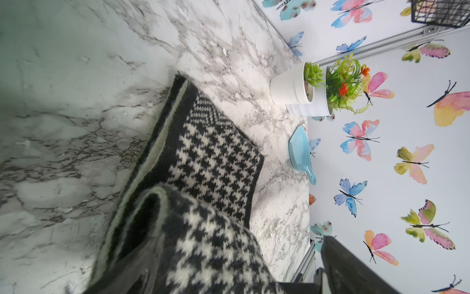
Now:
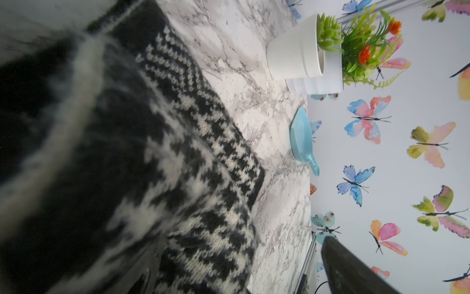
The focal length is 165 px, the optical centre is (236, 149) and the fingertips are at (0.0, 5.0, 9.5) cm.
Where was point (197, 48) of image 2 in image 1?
[223, 88]
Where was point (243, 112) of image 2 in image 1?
[250, 126]
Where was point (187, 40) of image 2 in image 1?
[218, 83]
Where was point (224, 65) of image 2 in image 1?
[239, 96]
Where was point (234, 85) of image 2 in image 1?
[245, 109]
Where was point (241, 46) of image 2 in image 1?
[251, 83]
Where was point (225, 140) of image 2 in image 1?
[234, 144]
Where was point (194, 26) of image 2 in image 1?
[222, 75]
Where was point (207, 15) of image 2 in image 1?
[230, 68]
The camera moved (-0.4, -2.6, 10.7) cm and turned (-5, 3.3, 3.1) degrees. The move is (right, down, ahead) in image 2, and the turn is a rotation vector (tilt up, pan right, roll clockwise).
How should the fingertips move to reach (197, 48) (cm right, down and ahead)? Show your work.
Match in image 1: (223, 88)
Lens distortion: small
With the camera's turn undone = (223, 88) rotated by (5, -3.3, -3.1) degrees = (209, 72)
Disparity in y = 72 - 48 = 24 px
Pixels from centre = 72 - 149 = -77 px
Depth = (focal length × move down - pixels from centre × move ahead) / disparity = (165 × (-2.6) - (-77) × 10.7) / 24 = (-429 - (-823.9)) / 24 = 394.9 / 24 = 16.5 cm
Right of the camera ≈ -4.0 cm
Down from the camera ≈ -9.5 cm
Offset = (right, down, depth) - fingertips = (-4.0, -9.5, 16.5) - (0.0, 5.0, 9.5) = (-4.0, -14.5, 7.0) cm
Is that point where the fingertips would close? no
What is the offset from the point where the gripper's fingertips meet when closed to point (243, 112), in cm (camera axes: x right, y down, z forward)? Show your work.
Match in image 1: (250, 126)
Lens distortion: small
With the camera's turn undone = (250, 126) rotated by (5, -3.3, -3.1) degrees = (239, 111)
Disparity in x = 239 - 243 = -4 px, too small to triangulate
Depth by eye ≈ 24.3 cm
Right of the camera ≈ 0.9 cm
Down from the camera ≈ -5.1 cm
Offset = (right, down, depth) - fingertips = (0.9, -5.1, 24.3) - (0.0, 5.0, 9.5) = (0.9, -10.1, 14.8) cm
Is that point where the fingertips would close? no
